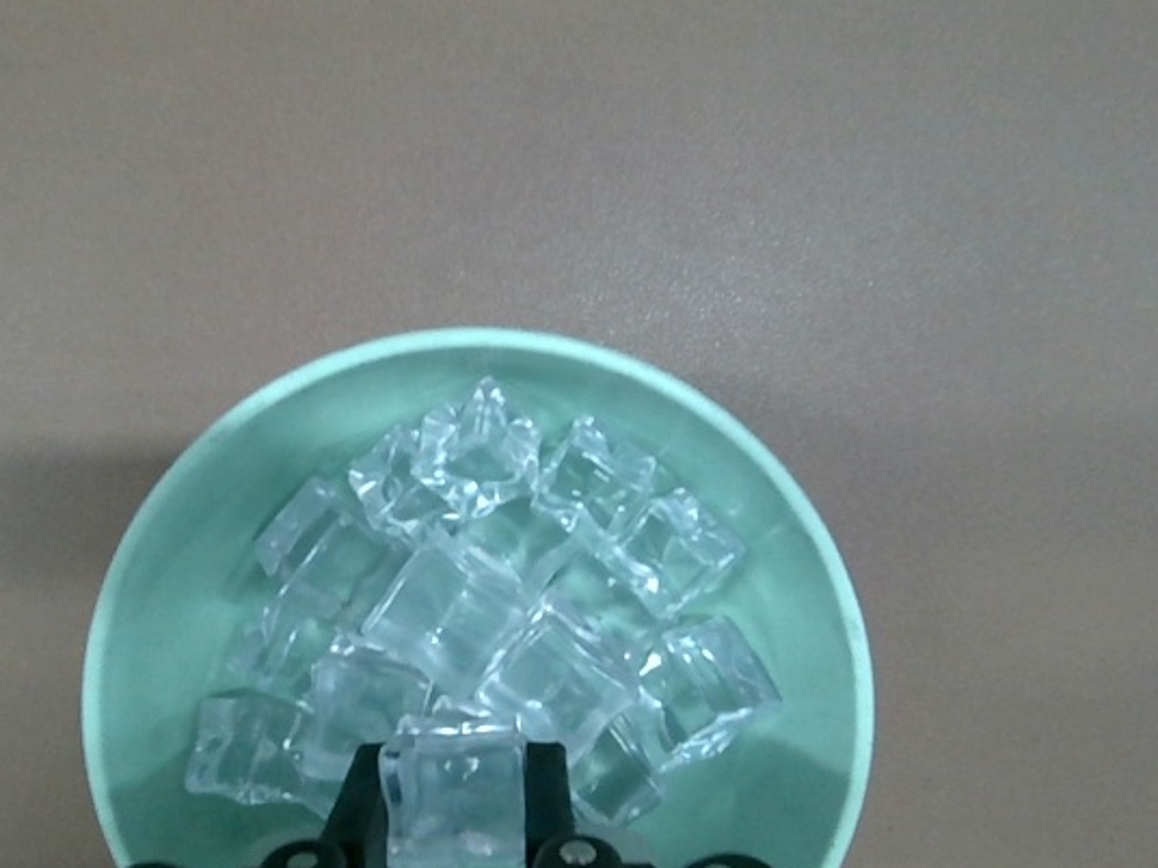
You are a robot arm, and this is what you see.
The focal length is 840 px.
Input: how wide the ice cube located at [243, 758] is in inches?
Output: ~0.7 in
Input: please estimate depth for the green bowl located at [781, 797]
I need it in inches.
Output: ~6.0 in
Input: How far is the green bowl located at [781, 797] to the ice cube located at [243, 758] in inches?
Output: ~4.0 in
